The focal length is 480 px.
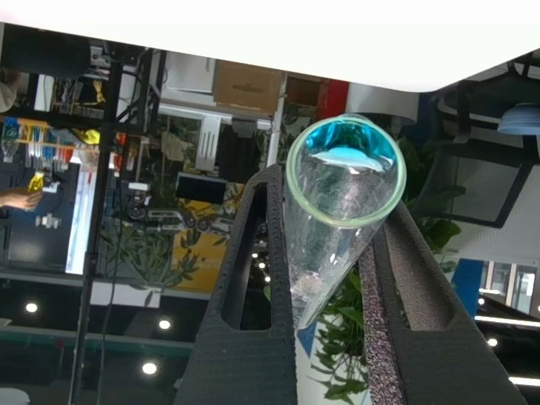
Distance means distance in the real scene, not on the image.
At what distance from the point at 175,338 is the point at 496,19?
159.65 inches

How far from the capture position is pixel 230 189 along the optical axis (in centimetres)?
303.1

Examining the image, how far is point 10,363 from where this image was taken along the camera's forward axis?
3.96 meters

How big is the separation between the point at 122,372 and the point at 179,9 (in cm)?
400.7

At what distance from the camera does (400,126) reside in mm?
2531

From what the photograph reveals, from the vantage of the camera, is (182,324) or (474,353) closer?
(474,353)

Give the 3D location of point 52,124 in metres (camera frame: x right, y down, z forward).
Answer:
(-0.904, -0.328, 2.001)

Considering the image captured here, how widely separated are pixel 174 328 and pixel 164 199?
1574mm

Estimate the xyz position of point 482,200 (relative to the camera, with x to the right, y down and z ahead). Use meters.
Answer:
(1.005, -0.011, 2.232)

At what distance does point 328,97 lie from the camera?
2934 mm

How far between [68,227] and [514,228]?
3.21 metres

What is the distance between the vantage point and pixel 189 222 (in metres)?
2.93

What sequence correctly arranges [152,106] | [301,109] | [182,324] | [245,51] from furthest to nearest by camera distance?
1. [182,324]
2. [301,109]
3. [152,106]
4. [245,51]

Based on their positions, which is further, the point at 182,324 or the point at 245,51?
the point at 182,324

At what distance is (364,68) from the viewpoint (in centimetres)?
43.3

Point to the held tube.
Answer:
(339, 204)

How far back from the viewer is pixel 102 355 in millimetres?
3906

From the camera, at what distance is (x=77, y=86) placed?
2579 millimetres
